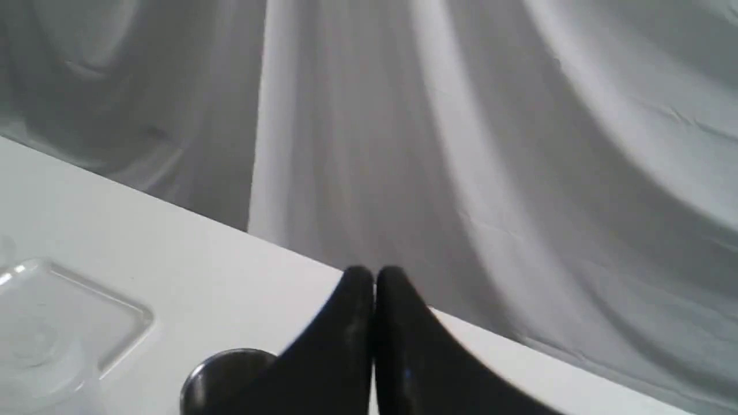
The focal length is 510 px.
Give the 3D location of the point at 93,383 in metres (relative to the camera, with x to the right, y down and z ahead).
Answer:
(-0.221, 0.150, 0.414)

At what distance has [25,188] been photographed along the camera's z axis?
0.729 meters

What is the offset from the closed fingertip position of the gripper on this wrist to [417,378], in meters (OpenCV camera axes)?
(0.004, -0.001, -0.050)

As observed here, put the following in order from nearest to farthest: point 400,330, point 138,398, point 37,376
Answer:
point 400,330 → point 37,376 → point 138,398

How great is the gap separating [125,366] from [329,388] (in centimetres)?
55.2

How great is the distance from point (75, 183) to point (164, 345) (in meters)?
0.338

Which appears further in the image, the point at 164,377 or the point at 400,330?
the point at 164,377

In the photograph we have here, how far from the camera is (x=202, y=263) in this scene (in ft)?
2.231

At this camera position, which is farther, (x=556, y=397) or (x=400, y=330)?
(x=556, y=397)

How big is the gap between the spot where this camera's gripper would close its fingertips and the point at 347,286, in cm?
2.1

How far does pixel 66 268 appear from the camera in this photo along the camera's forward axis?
0.624 metres

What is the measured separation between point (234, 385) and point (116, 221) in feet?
1.249

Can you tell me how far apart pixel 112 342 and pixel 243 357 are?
20.0 cm

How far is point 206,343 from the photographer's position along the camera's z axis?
1.892 feet

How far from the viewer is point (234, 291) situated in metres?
0.647

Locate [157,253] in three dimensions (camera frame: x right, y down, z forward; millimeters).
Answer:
(-279, 78, 682)

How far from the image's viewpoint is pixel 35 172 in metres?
0.763

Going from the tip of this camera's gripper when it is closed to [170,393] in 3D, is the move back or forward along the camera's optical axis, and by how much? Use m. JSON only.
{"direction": "forward", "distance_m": 0.401}

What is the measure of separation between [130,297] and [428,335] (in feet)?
2.003

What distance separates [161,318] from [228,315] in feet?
0.240

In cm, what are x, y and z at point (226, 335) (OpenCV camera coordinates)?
(-16.3, 16.1, 59.0)

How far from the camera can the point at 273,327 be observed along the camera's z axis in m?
0.614

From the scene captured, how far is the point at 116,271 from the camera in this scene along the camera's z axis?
0.640m

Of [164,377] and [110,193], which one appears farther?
[110,193]

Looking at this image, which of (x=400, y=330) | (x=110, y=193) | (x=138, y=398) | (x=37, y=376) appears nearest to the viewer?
(x=400, y=330)

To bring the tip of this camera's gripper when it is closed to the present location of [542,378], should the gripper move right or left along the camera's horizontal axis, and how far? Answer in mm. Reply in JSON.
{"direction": "right", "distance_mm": 212}

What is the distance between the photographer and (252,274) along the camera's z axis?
67.7 cm
